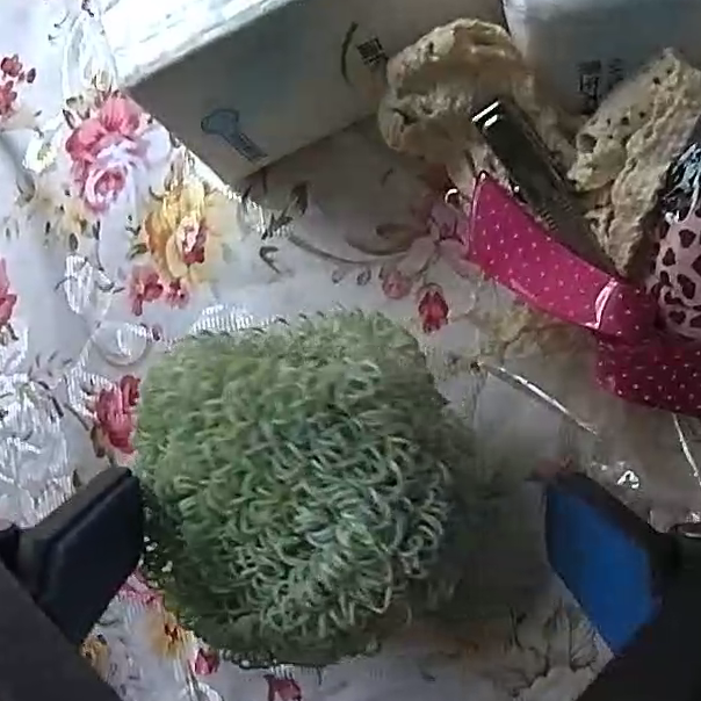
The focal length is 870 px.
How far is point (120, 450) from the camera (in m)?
0.181
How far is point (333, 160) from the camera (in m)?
0.182
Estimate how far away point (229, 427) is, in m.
0.131
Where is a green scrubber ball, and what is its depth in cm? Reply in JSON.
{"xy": [309, 472], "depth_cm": 12.8}
